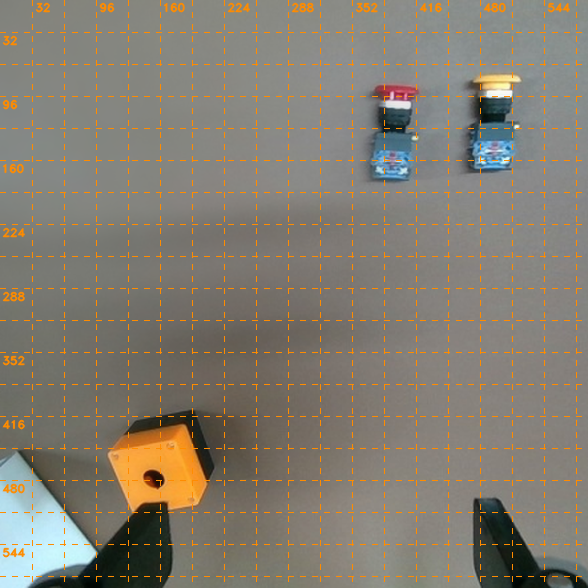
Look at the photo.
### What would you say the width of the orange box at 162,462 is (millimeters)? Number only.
94

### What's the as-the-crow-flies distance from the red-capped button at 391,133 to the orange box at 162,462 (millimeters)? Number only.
379

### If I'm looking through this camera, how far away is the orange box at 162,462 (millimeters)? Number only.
507

